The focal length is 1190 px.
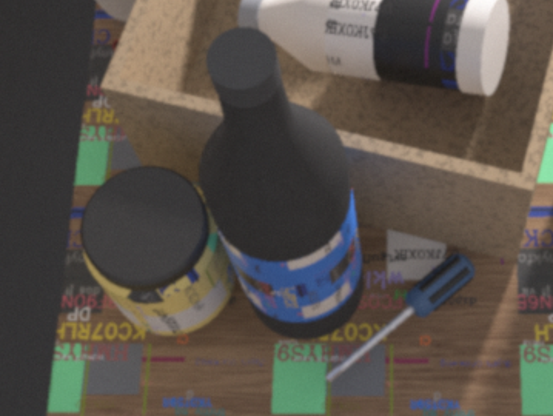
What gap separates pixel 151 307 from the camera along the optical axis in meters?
0.71

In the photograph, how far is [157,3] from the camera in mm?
745

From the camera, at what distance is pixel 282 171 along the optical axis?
56.3 cm

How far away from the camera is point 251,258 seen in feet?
2.06

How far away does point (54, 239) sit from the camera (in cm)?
173.8

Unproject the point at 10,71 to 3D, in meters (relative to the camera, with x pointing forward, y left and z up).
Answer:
(1.851, 0.408, 0.209)

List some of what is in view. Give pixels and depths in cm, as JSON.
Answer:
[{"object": "bottle", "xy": [279, 194], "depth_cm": 57.3}]

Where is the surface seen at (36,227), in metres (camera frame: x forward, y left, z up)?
(1.748, 0.346, -0.027)

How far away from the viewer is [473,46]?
681 mm

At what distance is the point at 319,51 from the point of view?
726 millimetres

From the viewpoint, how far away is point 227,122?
21.20 inches

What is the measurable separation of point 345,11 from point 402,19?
36 millimetres
